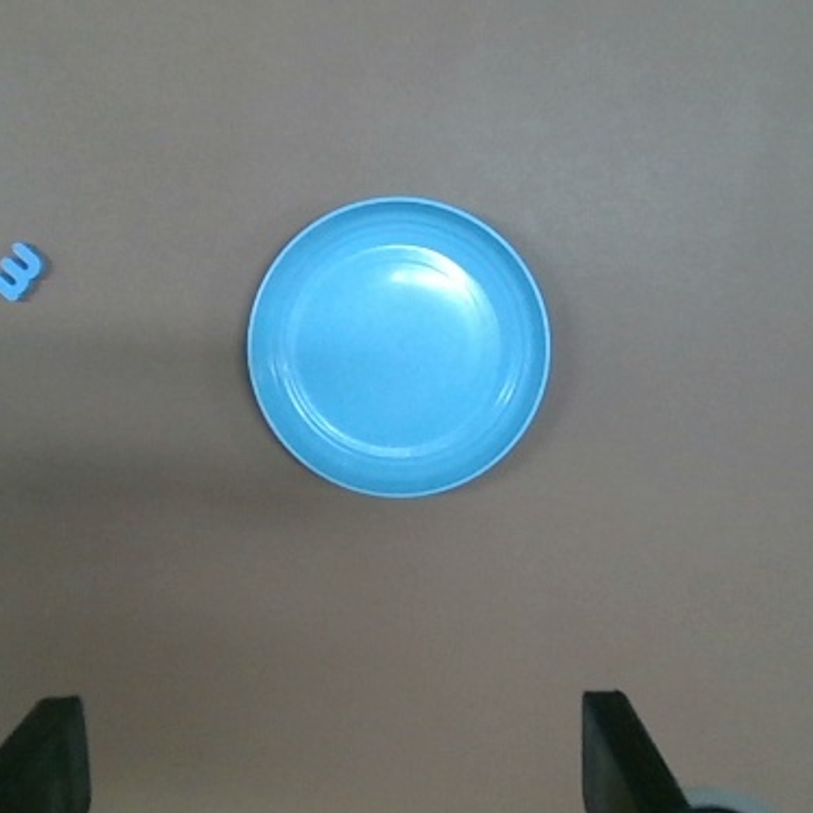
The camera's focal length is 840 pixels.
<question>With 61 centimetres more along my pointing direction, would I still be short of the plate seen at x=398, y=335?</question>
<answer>no</answer>
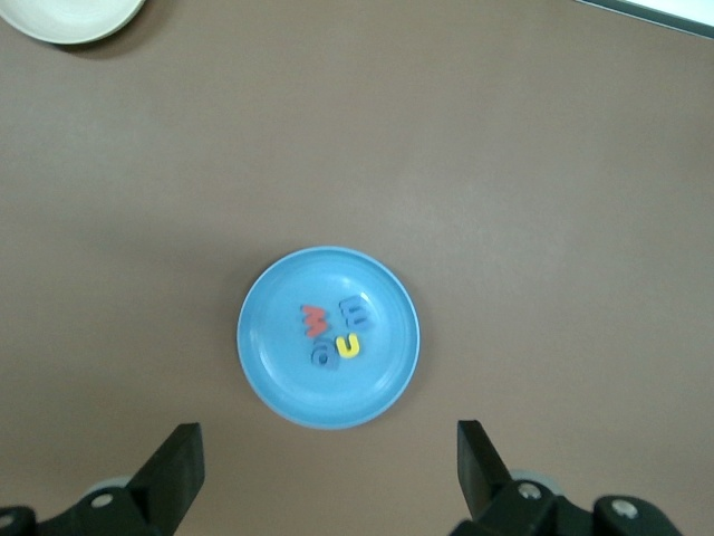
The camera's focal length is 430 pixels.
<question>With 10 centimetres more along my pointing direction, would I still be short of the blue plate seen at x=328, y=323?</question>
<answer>yes</answer>
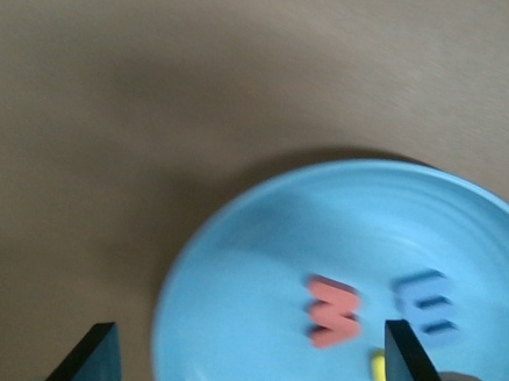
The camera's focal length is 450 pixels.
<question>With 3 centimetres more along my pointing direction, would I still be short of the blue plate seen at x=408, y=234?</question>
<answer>yes</answer>
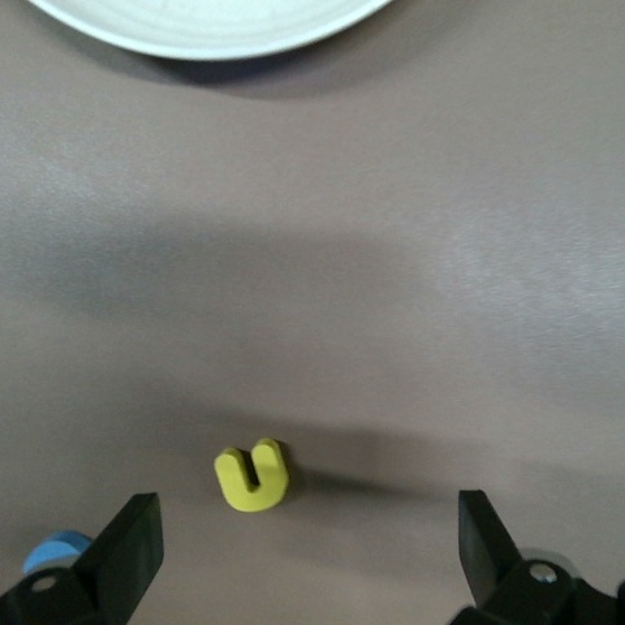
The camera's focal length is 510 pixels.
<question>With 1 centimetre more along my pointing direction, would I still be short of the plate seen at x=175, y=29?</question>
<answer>yes</answer>
